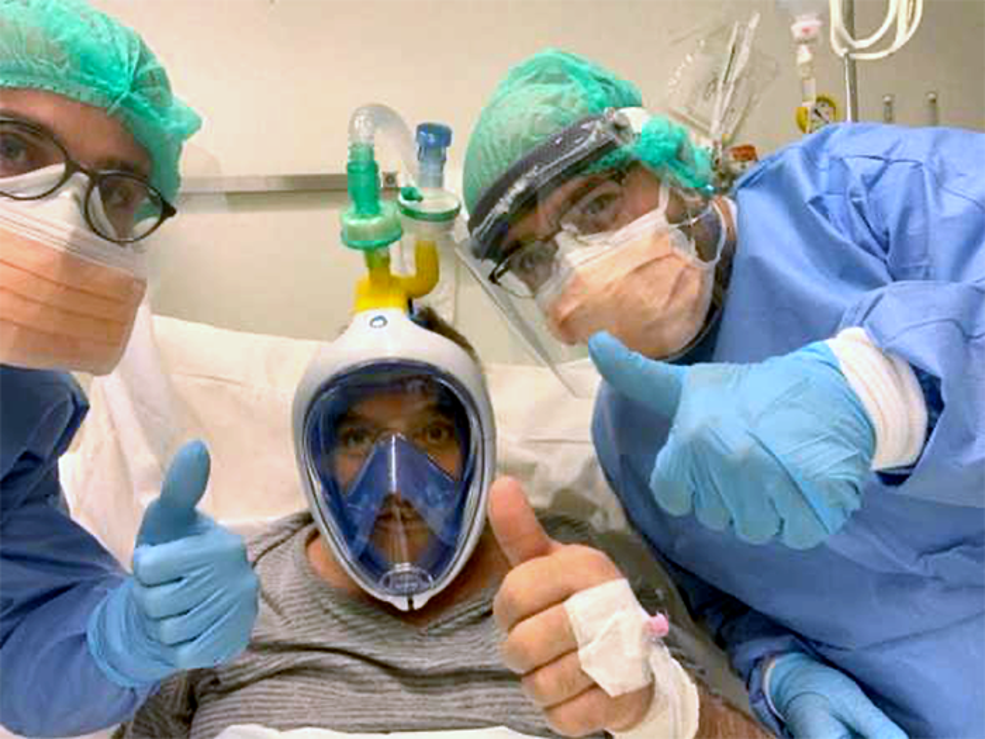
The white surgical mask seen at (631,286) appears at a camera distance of 115.7 centimeters.
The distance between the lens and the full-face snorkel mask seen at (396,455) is 126.1 centimeters.
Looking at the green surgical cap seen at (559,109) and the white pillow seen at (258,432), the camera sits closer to the green surgical cap.
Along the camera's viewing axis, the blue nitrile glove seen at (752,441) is 96.1 centimeters out.
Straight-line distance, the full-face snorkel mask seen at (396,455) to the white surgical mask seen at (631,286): 26.1 centimeters.
